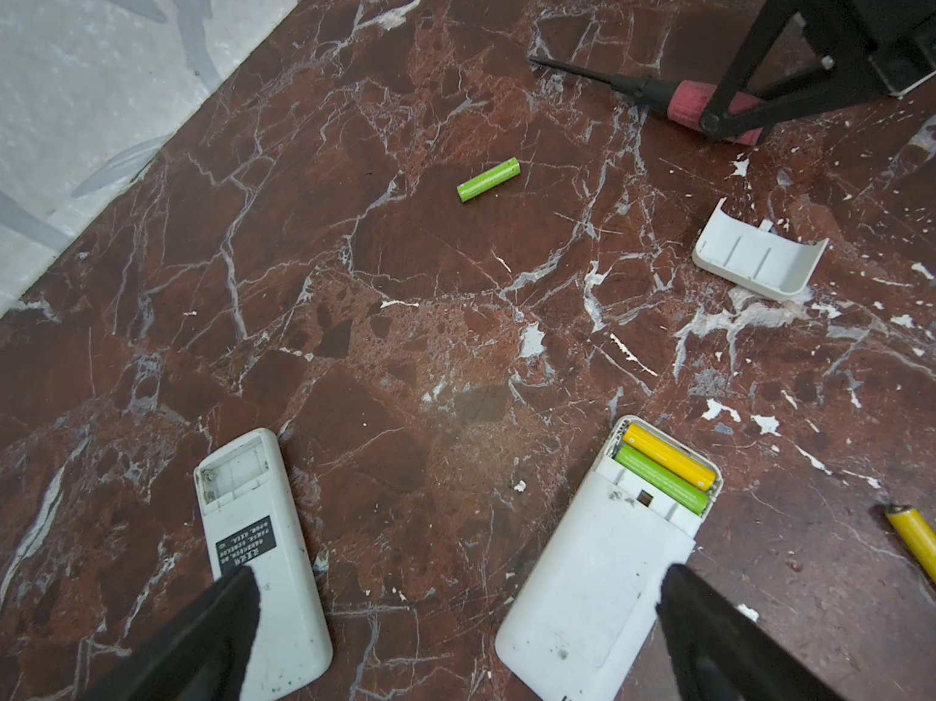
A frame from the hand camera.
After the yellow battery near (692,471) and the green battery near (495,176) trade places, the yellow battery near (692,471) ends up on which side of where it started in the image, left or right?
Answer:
left
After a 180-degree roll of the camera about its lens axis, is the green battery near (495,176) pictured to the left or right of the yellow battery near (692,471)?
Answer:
right
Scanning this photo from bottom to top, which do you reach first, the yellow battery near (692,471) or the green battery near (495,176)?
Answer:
the yellow battery
